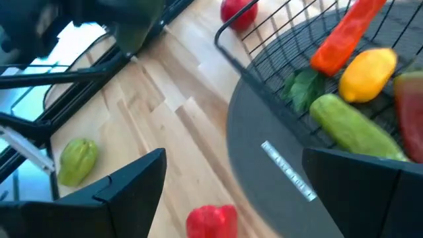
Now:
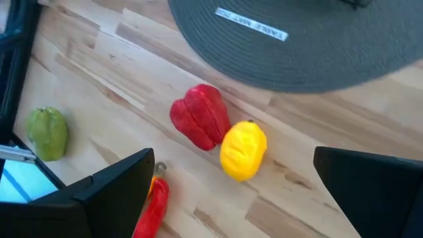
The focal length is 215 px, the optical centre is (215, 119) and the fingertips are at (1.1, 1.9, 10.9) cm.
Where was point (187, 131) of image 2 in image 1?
out of view
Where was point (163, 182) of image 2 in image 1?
out of view
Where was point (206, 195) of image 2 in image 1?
out of view
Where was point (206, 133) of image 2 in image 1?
out of view
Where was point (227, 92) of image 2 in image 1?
[243, 215]
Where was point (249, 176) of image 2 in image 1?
out of view
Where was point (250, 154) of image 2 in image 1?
out of view
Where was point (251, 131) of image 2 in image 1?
out of view
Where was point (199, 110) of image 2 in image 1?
[214, 232]
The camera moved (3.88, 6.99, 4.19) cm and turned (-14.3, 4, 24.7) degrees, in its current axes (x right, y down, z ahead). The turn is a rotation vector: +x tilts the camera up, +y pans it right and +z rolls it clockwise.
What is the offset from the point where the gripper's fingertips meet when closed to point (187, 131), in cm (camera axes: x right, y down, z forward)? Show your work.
In image 1: out of view, so can't triangulate
Depth ≈ 24.5 cm
Right of the camera = (x − centre x) × depth / focal length = (187 − 215) × 24.5 / 215 = -3.2 cm
Down from the camera = (y − centre y) × depth / focal length = (131 − 119) × 24.5 / 215 = 1.4 cm
Offset = (right, down, depth) − fingertips = (-3.2, 1.4, 24.5) − (1.1, 1.9, 10.9) = (-4.3, -0.5, 13.6) cm
Is that point where the fingertips would close? no
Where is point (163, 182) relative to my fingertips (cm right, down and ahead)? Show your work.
In image 1: out of view, so can't triangulate
Depth ≈ 30.2 cm
Right of the camera = (x − centre x) × depth / focal length = (163 − 215) × 30.2 / 215 = -7.3 cm
Down from the camera = (y − centre y) × depth / focal length = (182 − 119) × 30.2 / 215 = 8.8 cm
Offset = (right, down, depth) − fingertips = (-7.3, 8.8, 30.2) − (1.1, 1.9, 10.9) = (-8.4, 6.9, 19.3) cm
Is that point where the fingertips would close? no
